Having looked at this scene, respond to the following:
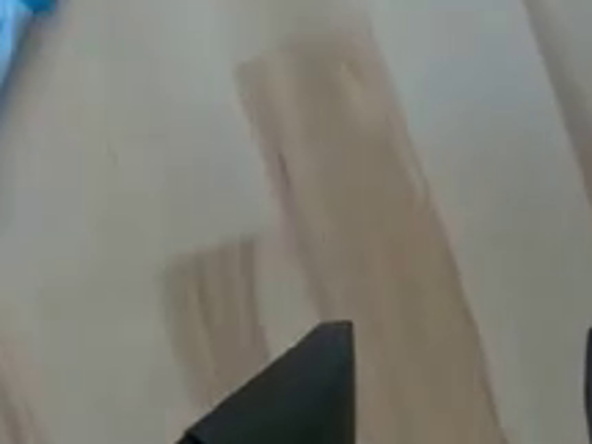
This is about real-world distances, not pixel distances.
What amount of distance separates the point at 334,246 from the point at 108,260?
0.221 feet

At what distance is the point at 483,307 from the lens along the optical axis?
262 mm

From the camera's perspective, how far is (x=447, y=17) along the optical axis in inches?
10.10

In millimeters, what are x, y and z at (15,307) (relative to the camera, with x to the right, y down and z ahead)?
(-83, 25, 278)

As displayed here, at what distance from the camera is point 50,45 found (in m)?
0.270

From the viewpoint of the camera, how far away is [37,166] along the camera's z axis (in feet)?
0.898

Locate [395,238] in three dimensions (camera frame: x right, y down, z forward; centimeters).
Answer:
(3.0, 0.5, 26.4)

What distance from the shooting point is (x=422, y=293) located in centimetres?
26.4

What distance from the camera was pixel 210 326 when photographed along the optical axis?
272 millimetres

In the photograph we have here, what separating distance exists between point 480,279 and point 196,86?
0.101 m

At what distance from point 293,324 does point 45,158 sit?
88 mm

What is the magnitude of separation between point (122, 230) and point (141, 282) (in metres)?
0.017

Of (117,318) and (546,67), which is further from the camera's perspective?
(117,318)

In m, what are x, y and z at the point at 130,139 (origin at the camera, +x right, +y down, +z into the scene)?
(-0.048, -0.025, 0.270)

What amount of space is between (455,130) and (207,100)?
73mm

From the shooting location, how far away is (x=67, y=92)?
0.271m

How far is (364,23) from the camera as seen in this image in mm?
259

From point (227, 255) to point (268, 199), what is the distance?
2.1 centimetres

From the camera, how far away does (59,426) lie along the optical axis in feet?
0.918
